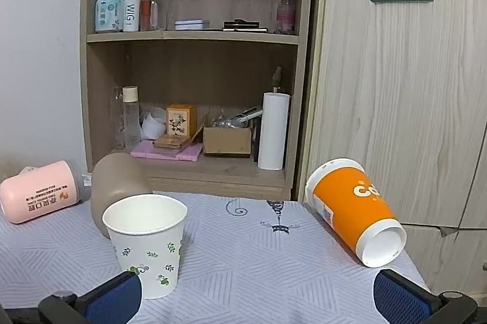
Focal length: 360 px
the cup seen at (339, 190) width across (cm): 6.8
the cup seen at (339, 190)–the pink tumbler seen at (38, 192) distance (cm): 37.3
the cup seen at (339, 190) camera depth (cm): 42.5
